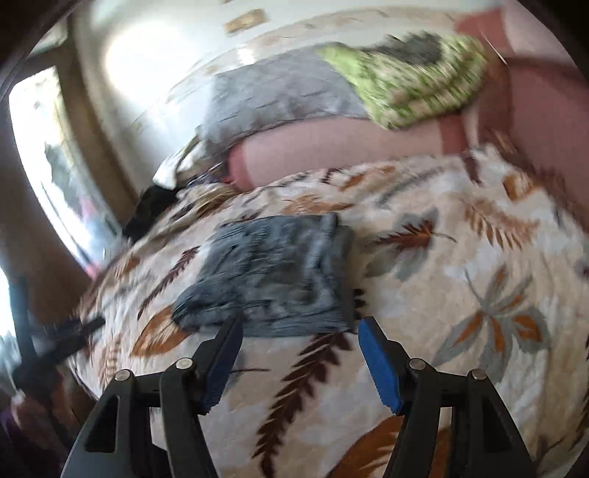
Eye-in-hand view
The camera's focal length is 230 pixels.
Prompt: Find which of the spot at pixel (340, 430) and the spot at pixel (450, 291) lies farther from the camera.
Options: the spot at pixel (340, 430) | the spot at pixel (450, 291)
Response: the spot at pixel (450, 291)

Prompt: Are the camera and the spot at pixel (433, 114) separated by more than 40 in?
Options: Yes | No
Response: No

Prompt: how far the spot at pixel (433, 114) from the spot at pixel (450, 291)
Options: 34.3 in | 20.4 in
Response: 20.4 in

